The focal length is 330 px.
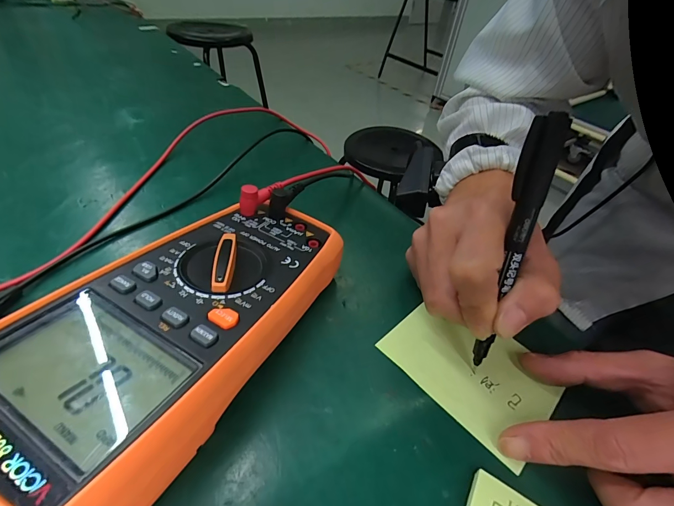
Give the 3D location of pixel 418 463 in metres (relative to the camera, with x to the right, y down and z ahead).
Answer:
(0.038, 0.098, 0.156)

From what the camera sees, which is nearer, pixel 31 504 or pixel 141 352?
pixel 31 504

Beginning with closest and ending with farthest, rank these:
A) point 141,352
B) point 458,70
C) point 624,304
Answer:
1. point 141,352
2. point 458,70
3. point 624,304

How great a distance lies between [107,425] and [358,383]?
11.3cm

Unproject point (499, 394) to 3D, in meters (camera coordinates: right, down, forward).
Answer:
(0.089, 0.078, 0.184)

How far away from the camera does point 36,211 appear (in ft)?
0.845

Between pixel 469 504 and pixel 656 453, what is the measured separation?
74 mm

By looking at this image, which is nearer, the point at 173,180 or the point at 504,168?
the point at 504,168

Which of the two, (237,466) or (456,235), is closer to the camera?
(237,466)

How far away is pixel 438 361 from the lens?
7.66 inches

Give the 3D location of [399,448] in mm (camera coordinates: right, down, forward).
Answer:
(30, 93, 160)

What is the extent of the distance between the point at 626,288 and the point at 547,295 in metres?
0.408

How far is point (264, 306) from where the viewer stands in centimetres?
16.0

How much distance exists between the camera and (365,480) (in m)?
0.150

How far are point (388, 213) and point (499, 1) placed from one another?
2043 mm

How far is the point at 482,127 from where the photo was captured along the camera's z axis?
0.299 meters

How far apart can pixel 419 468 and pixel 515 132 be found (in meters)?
0.267

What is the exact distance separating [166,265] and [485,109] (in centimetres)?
28.6

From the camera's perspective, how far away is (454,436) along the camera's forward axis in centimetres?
16.7

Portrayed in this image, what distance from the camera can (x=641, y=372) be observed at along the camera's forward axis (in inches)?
6.51

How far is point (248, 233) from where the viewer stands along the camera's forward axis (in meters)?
0.203

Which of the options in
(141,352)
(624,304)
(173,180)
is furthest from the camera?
(624,304)

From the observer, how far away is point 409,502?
0.146 meters
